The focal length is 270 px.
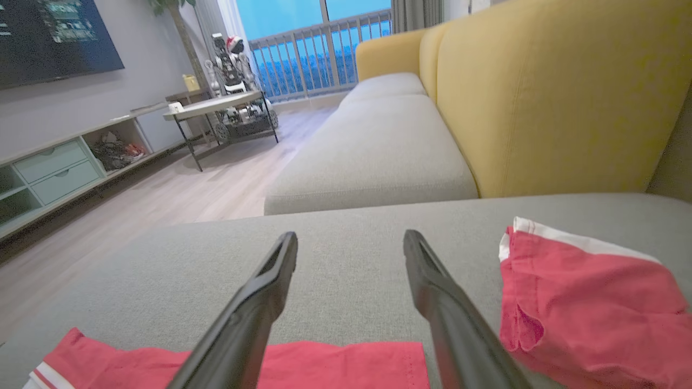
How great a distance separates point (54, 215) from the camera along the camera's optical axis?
5.810 feet

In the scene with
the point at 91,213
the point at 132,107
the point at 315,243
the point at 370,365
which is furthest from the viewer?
the point at 132,107

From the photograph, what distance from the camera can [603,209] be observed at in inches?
13.23

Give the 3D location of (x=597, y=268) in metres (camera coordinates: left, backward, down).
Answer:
(-0.206, -0.210, 0.062)

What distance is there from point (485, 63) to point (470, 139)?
0.176 meters

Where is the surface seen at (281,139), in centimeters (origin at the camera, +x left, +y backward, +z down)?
(54.2, -224.3, -45.2)

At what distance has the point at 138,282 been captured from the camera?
1.345ft

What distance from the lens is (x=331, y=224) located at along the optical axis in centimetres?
43.3

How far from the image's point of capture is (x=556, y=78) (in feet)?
1.272

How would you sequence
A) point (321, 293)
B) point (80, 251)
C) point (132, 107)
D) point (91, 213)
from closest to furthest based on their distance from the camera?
point (321, 293), point (80, 251), point (91, 213), point (132, 107)

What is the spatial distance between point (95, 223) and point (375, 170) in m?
1.786

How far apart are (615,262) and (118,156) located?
258.4 centimetres

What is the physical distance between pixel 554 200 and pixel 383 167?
366 mm

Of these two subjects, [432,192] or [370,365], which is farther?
[432,192]

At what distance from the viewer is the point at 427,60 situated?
155.6 centimetres

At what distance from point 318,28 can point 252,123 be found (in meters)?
1.410

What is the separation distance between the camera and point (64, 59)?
1.764m

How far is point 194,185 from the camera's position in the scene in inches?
67.57

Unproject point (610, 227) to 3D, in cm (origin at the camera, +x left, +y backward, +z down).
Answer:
(-31.7, -30.6, 4.1)

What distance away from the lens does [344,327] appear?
10.59 inches

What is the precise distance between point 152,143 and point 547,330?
2546mm

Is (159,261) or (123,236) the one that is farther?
(123,236)

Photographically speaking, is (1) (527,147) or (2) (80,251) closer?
(1) (527,147)
